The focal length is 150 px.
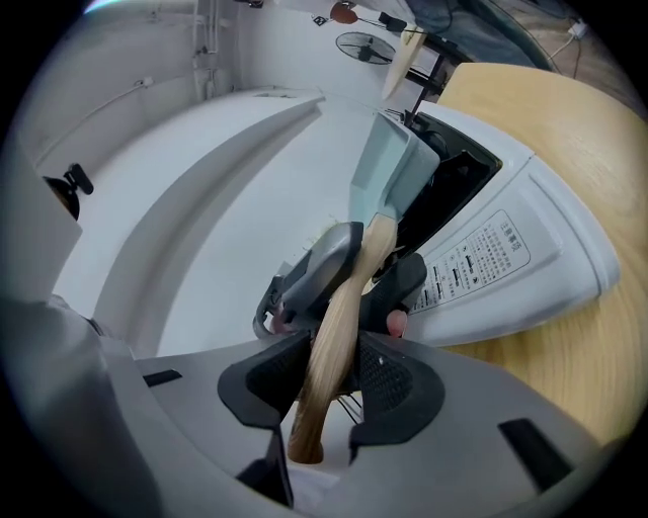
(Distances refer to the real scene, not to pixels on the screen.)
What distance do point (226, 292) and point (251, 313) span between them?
10.1cm

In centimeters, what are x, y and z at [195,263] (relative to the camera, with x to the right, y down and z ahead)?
(-44.0, 2.3, 41.4)

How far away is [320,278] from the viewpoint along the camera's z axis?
8.4 cm

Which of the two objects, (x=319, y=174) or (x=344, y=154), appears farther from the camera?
(x=344, y=154)

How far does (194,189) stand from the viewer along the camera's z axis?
47.7 cm

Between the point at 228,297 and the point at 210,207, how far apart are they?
403mm

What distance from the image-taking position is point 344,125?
1.33 m

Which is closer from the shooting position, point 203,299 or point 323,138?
point 203,299

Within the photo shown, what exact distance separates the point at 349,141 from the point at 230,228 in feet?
3.92

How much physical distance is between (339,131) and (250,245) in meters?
1.41

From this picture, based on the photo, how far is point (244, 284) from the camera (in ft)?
1.39

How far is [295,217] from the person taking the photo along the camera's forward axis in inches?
23.18

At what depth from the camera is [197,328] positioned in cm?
33.0

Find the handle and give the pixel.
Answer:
(339, 314)

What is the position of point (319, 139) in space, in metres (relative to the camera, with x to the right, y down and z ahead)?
(-0.069, -0.919, 1.018)

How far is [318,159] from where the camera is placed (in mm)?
847

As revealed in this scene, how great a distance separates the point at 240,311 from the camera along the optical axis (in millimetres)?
385

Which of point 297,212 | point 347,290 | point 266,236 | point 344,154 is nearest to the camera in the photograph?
point 347,290
